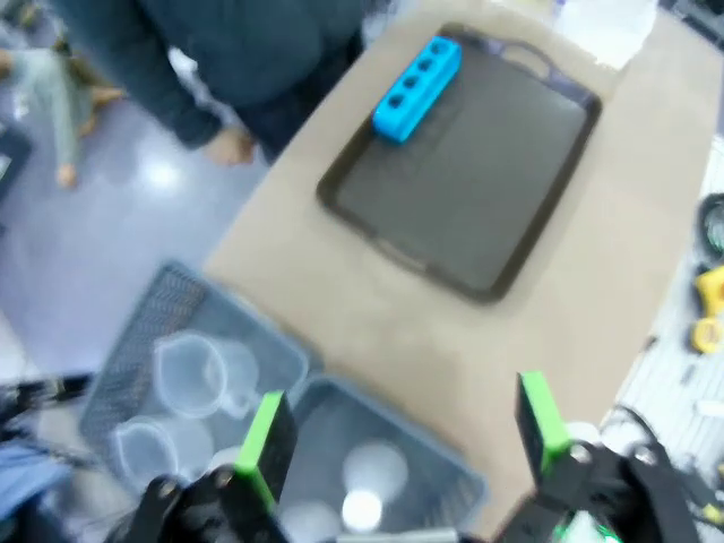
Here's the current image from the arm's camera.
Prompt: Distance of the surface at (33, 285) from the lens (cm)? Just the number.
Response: 167.8

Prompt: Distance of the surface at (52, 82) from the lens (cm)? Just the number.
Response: 142.2

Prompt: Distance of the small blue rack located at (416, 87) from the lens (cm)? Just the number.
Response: 52.0

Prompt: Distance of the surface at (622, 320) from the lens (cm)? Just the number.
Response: 49.0

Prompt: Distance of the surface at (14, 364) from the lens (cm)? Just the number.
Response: 161.9

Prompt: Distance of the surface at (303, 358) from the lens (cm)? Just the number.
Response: 41.0

